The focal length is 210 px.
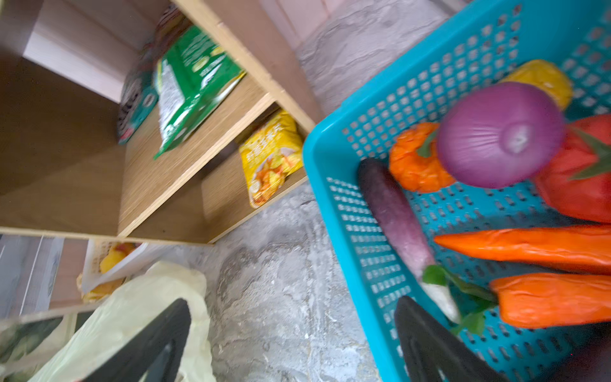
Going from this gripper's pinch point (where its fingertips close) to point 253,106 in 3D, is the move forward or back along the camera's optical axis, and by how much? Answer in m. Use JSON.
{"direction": "forward", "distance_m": 0.105}

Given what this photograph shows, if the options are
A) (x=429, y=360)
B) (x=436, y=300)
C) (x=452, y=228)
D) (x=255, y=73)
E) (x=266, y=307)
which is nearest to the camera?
(x=429, y=360)

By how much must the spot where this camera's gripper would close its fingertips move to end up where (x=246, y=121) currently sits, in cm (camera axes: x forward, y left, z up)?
(11.5, 4.2, 11.1)

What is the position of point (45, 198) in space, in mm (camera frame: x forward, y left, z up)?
(267, 307, -13)

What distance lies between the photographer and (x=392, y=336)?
0.163 m

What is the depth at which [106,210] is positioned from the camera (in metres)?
0.314

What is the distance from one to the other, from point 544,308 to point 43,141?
0.557 metres

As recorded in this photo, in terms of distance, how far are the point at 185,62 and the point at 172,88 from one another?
0.095 ft

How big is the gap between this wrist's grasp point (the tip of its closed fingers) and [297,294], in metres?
0.243

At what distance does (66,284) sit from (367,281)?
0.936 m

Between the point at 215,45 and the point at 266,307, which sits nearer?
the point at 215,45

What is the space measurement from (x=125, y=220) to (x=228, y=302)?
0.211m

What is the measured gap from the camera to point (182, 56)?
229 mm

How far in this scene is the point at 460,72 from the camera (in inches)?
8.11

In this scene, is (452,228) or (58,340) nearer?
(452,228)

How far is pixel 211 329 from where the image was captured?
394 millimetres

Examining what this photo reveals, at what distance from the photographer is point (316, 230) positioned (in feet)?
1.060

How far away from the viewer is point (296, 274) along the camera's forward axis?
1.062ft

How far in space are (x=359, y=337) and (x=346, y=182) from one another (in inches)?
6.88

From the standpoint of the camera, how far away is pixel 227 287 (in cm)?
39.7

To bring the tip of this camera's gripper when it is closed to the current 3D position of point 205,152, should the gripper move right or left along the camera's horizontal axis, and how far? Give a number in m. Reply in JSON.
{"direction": "left", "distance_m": 0.090}

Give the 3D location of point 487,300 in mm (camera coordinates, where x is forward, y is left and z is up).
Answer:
(179, -165, -88)

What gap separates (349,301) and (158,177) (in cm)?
28.7

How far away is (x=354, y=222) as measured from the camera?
0.713 ft

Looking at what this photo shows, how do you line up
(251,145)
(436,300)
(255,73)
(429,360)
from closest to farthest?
(429,360)
(255,73)
(436,300)
(251,145)

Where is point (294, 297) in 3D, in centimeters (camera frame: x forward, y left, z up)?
(31.6, -0.6, -15.3)

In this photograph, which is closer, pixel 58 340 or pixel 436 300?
pixel 436 300
